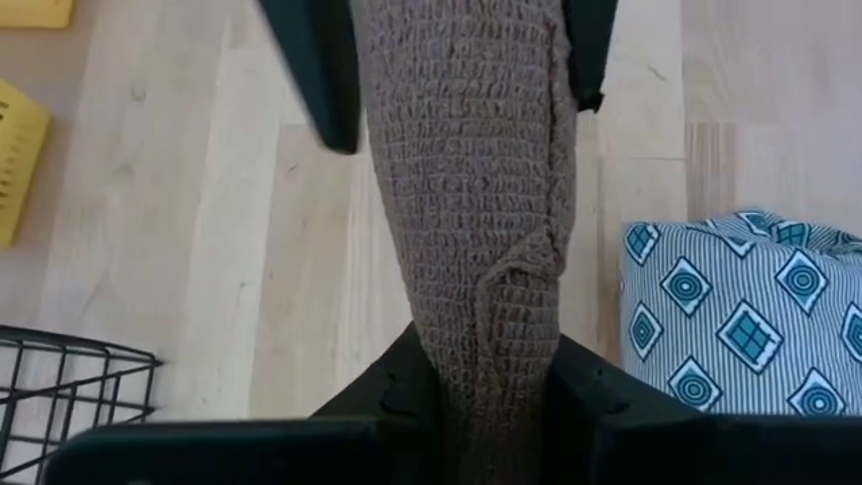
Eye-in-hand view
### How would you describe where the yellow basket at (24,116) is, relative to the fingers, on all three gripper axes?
26.3 cm to the left / 4.0 cm up / 18.0 cm forward.

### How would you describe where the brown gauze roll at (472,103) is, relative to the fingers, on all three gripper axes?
0.4 cm to the left / 5.3 cm up / 2.4 cm back.

